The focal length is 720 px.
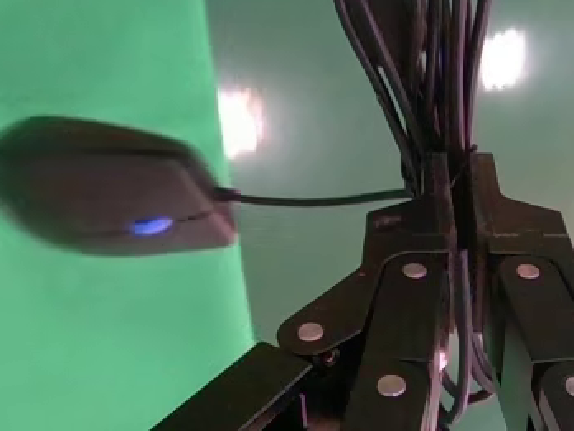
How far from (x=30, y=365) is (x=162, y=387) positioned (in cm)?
8.2

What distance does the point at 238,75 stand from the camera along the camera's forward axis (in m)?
0.453

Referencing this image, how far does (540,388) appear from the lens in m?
0.087

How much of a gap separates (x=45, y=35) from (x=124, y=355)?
7.51 inches

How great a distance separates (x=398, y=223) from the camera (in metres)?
0.135

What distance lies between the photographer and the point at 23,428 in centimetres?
43.3

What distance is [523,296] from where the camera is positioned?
10.5 centimetres

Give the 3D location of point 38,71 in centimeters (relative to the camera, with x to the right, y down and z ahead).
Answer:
(-12.5, -7.5, 39.5)

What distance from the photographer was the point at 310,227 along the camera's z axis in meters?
0.515

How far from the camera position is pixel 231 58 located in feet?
1.468

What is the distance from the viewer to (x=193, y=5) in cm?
42.7

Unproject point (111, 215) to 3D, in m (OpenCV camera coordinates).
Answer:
(-0.091, -0.001, 0.406)

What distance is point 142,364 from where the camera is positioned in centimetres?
46.6

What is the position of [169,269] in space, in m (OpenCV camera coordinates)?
(-0.069, 0.033, 0.463)

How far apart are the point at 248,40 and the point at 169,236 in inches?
5.10

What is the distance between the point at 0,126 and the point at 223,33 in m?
0.132

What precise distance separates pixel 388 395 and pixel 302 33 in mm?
406
